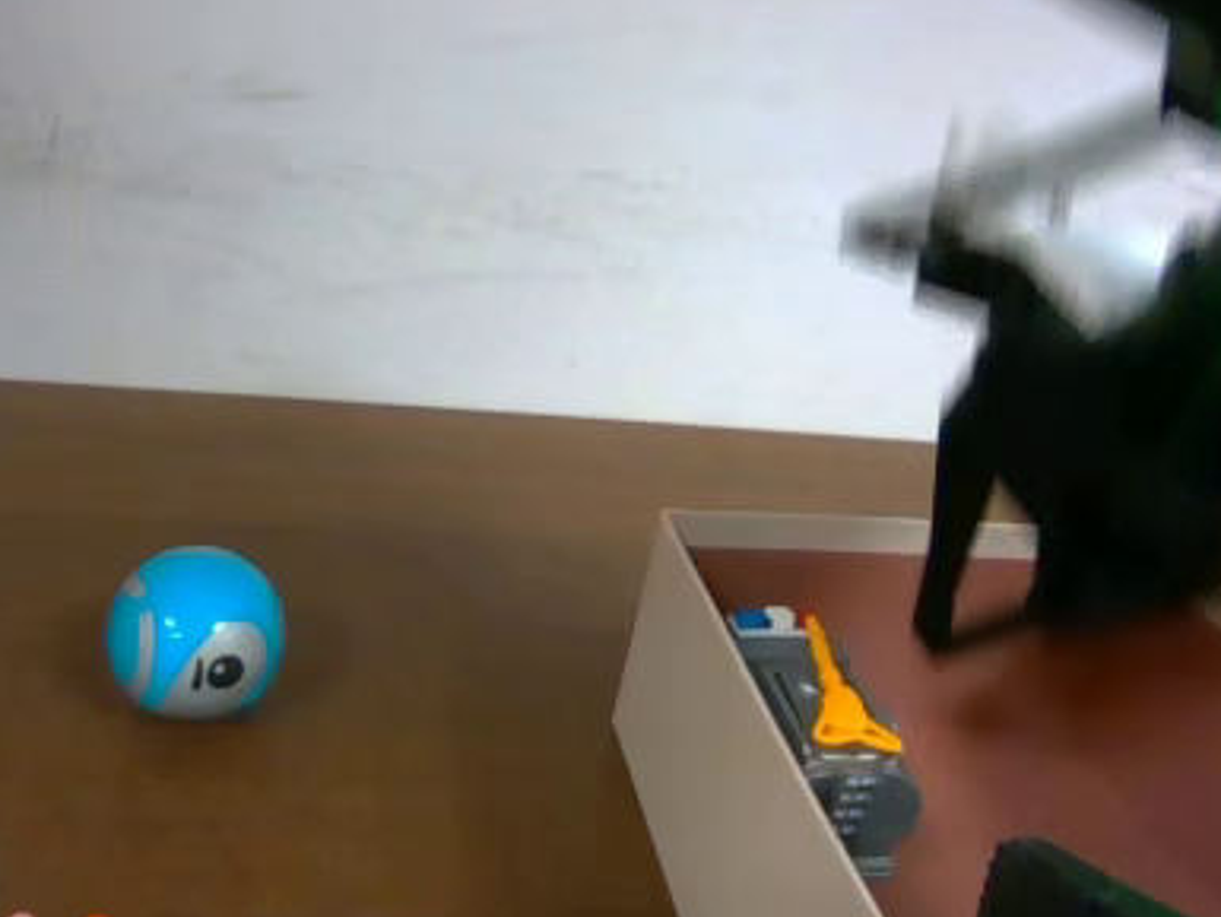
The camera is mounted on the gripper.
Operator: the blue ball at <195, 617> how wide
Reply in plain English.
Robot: To fit around the blue ball at <195, 617>, the fingers should spread 58 millimeters.
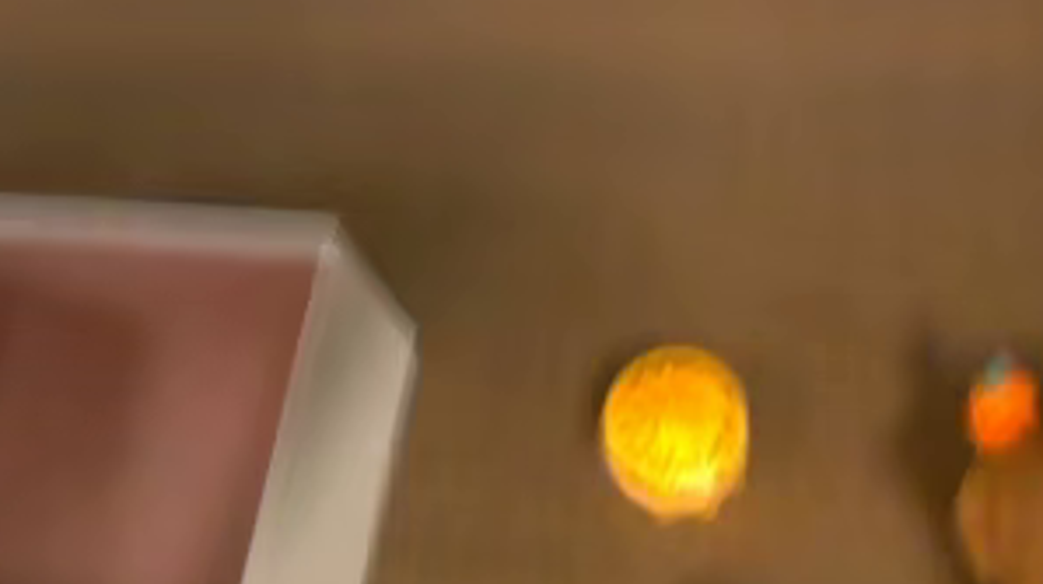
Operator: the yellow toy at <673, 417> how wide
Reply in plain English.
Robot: To fit around the yellow toy at <673, 417>, the fingers should spread 51 millimeters.
